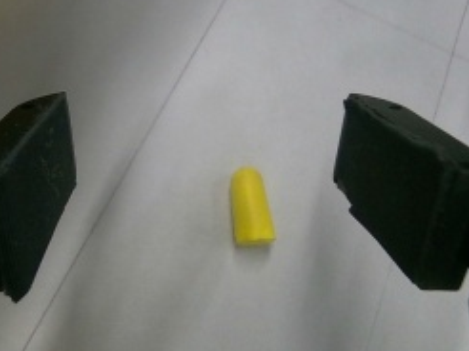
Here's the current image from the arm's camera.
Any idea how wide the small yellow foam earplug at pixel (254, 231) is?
About 0.010 m.
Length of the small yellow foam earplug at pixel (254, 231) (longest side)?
About 0.024 m.
